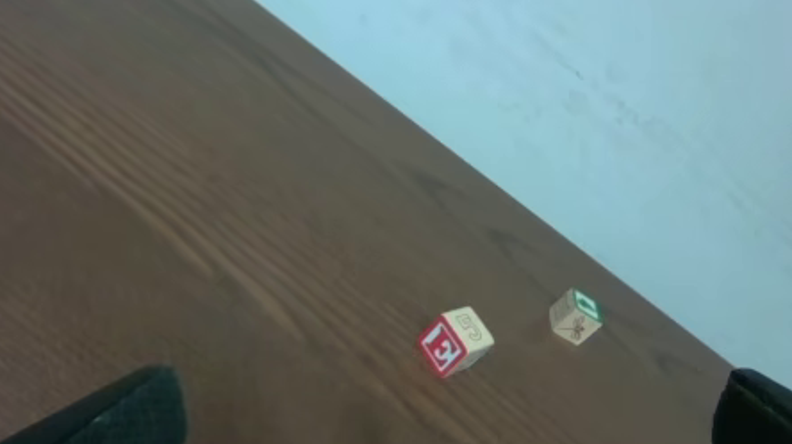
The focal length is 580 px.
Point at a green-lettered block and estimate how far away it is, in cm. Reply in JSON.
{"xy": [577, 316], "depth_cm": 47.1}
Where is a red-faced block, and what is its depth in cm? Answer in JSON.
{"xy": [445, 345], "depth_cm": 35.7}
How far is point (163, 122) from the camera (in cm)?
38.3
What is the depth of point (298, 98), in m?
0.514
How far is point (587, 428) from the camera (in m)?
0.411
